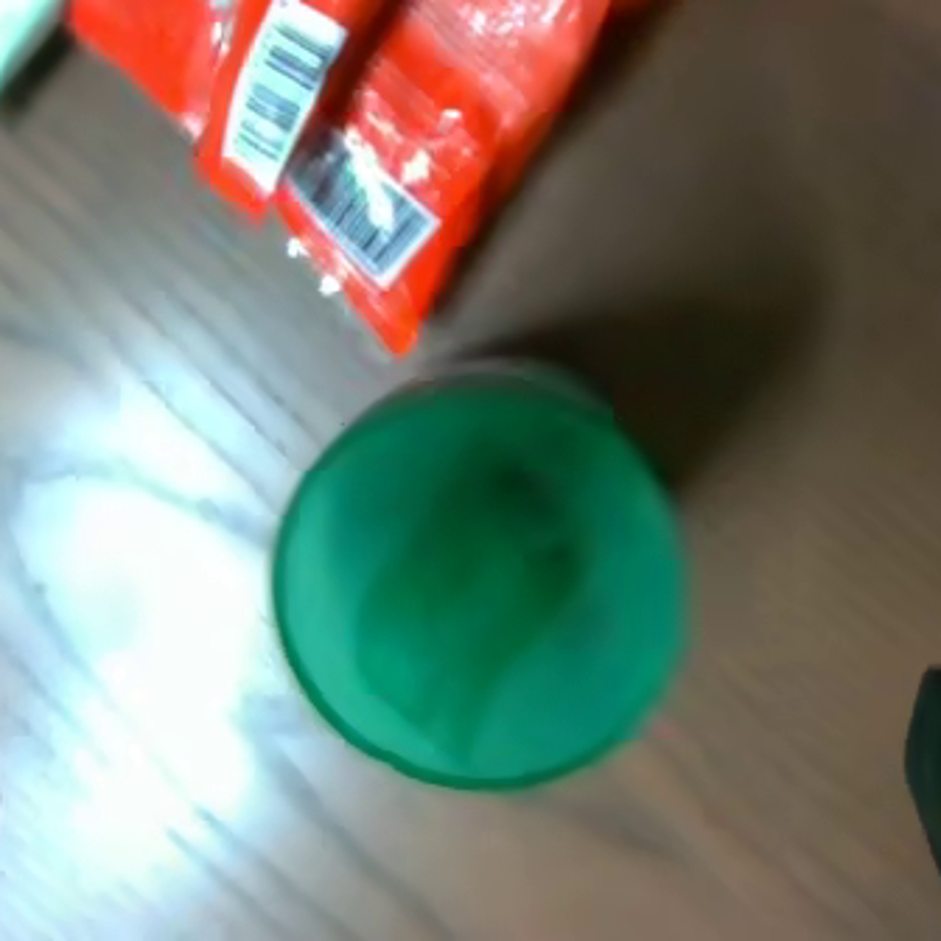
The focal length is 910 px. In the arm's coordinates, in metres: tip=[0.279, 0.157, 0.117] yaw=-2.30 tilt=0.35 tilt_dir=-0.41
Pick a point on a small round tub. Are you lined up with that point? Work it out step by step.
Small round tub: pixel (483, 583)
Where the gripper would land: (460, 631)
Gap right in the image: about 0.003 m
Gap up in the image: about 0.008 m
Image right, in the arm's axes = (cos(yaw), sin(yaw)) = (cos(-2.30), sin(-2.30)) = (-0.666, -0.746)
Image up, in the arm's axes = (-sin(yaw), cos(yaw)) = (0.746, -0.666)
Move = gap right * image right + gap up * image up = 0.003 * (-0.666, -0.746) + 0.008 * (0.746, -0.666) = (0.004, -0.008) m
Target = tip + move = (0.279, 0.157) + (0.004, -0.008) = (0.283, 0.149) m
Length of the move = sqrt(0.004^2 + (-0.008)^2) = 0.009 m
Lined up (within 0.02 m)? 0.009 < 0.02, so yes
